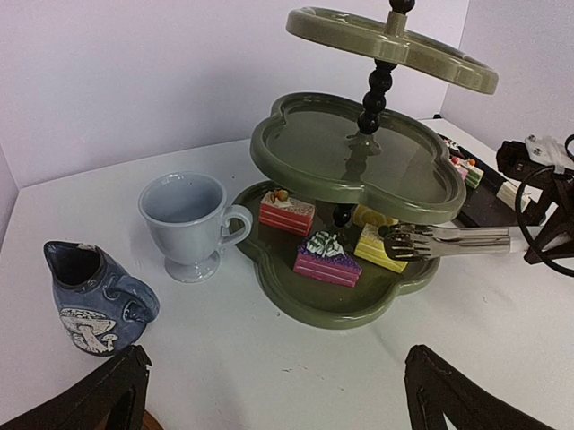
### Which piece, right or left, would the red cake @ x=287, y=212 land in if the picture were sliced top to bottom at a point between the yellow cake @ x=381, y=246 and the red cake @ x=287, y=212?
left

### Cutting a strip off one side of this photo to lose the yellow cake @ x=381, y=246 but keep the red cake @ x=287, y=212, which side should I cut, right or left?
right

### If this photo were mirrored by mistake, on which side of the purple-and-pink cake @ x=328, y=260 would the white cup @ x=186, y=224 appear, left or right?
right

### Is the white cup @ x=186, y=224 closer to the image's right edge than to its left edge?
no

